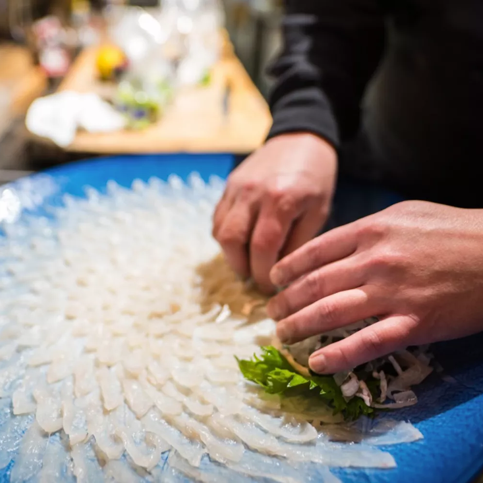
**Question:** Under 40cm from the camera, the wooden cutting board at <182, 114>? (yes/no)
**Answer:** no

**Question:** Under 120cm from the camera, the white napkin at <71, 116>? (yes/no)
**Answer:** yes

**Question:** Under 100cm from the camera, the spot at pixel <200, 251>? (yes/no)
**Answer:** yes

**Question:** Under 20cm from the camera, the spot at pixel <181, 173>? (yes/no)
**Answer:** no

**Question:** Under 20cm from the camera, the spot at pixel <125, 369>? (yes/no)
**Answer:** no

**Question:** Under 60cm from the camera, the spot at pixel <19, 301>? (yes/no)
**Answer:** yes

